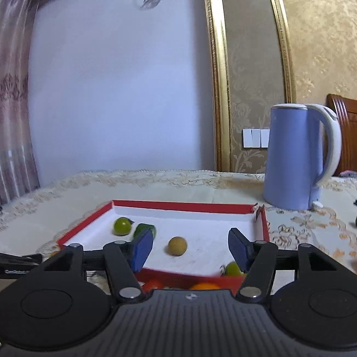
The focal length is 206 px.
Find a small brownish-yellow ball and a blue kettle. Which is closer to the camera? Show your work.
Small brownish-yellow ball: pixel (177, 246), depth ~ 29.3 cm
Blue kettle: pixel (295, 157), depth ~ 39.1 cm
Compare the depths: 29.3 < 39.1
Answer: small brownish-yellow ball
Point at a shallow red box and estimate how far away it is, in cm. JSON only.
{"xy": [163, 204], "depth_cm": 41.6}
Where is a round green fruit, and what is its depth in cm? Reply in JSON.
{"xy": [122, 226], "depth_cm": 34.7}
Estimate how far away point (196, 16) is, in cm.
83.7
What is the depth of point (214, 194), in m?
0.531
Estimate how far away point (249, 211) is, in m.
0.376
